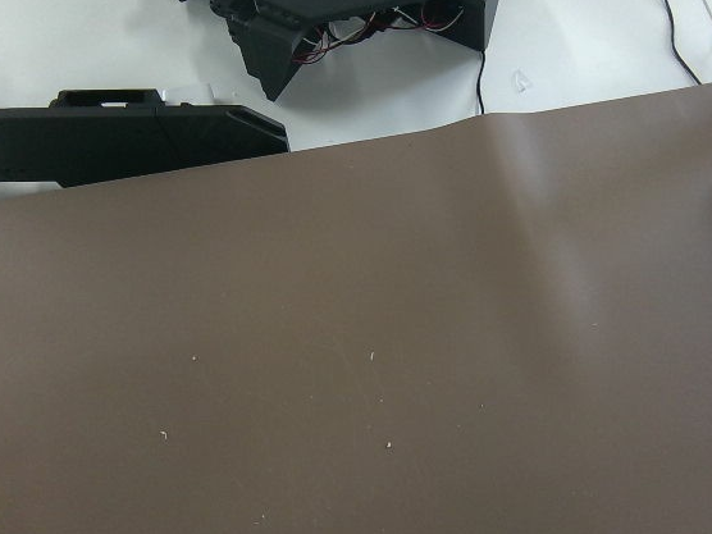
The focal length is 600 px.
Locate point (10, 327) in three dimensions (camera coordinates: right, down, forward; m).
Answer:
(-0.290, 0.051, 0.509)

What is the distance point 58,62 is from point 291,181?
383 mm

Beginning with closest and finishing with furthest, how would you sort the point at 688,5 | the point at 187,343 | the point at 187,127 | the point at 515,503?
the point at 515,503
the point at 187,343
the point at 187,127
the point at 688,5

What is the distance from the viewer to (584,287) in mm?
512

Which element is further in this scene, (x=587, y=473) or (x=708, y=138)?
(x=708, y=138)

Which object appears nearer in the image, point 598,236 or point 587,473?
point 587,473

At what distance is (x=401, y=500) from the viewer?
0.458m

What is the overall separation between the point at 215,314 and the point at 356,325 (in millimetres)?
120

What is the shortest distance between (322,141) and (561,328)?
1.119ft

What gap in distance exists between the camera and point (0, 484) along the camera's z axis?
46.7 cm

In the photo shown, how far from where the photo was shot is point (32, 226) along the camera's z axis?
1.769 feet

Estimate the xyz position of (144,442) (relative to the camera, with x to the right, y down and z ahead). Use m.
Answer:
(-0.167, 0.138, 0.475)

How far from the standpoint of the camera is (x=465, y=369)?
49.0cm

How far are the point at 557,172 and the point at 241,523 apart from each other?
1.329 ft

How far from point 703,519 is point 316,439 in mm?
305

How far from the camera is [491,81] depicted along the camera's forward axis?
70.9cm

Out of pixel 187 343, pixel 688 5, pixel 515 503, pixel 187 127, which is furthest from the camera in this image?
pixel 688 5

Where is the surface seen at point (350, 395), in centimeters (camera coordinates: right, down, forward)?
(-0.5, 10.4, 48.5)

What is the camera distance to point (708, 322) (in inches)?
19.69

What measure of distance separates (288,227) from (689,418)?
1.218 feet

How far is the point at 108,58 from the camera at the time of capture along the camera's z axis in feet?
2.376

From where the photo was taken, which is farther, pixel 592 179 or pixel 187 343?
pixel 592 179

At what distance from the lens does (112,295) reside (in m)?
0.517
